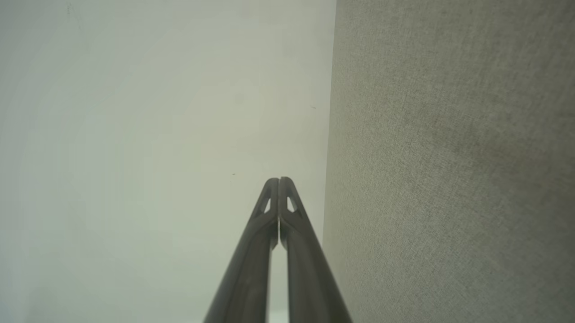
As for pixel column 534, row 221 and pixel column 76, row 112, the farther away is pixel column 76, row 112.
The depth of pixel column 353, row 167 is 305 mm.
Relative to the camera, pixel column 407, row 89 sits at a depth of 177 mm.
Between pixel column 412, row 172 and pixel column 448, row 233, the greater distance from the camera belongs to pixel column 412, row 172.
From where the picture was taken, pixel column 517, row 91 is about 100 mm away.
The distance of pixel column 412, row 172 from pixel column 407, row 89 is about 67 mm.
